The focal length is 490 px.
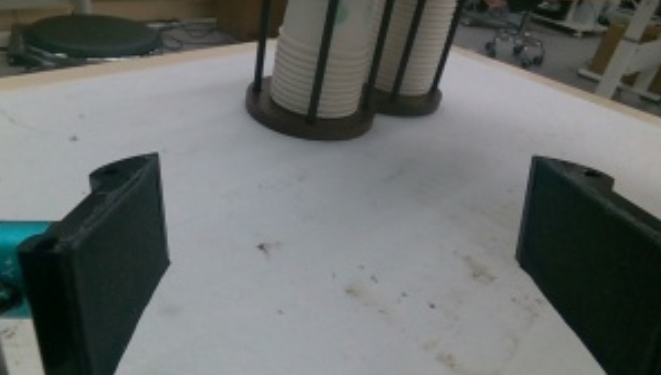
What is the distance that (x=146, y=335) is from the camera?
18.9cm

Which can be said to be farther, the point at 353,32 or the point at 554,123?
the point at 554,123

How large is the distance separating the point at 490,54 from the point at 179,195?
3350mm

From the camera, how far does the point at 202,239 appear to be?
24.4 cm

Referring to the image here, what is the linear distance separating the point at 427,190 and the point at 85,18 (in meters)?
1.19

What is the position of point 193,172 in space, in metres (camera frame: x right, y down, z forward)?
(-0.085, -0.009, 0.296)

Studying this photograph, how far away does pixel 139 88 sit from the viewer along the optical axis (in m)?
0.39

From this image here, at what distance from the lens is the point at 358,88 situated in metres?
0.38

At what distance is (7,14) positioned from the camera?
1948 mm

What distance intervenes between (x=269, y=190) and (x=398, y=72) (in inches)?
7.25

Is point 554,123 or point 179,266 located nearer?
point 179,266

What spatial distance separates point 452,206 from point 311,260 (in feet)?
0.38

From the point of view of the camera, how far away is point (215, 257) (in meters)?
0.23

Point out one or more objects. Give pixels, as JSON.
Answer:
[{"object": "dark wire holder", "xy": [318, 112]}]

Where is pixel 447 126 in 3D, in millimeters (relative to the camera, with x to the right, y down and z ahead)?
(103, -55, 436)

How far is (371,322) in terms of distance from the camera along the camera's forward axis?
8.65 inches

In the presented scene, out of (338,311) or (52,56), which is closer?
(338,311)

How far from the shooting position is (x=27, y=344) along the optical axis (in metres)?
0.17
